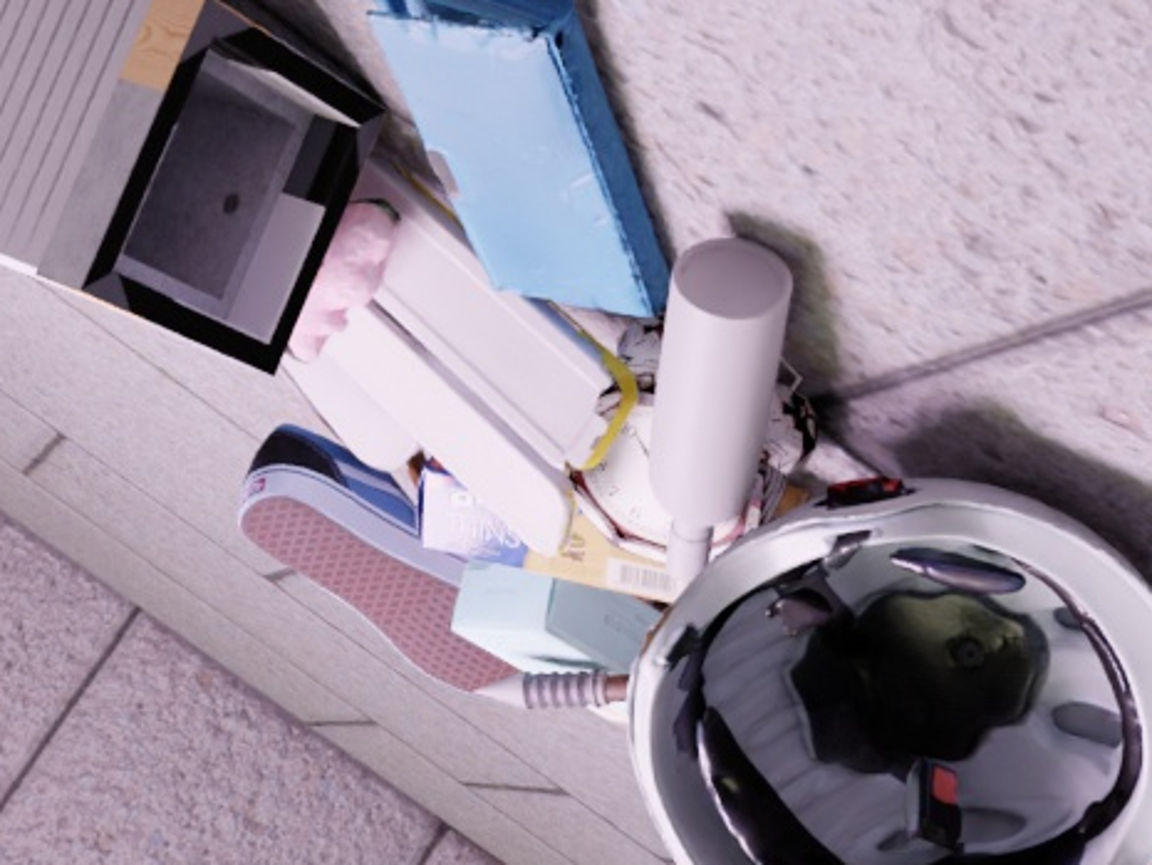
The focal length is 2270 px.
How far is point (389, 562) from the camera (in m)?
1.377
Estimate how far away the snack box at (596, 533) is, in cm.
123.4
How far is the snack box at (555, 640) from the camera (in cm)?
134.7
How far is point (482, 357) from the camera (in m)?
1.132
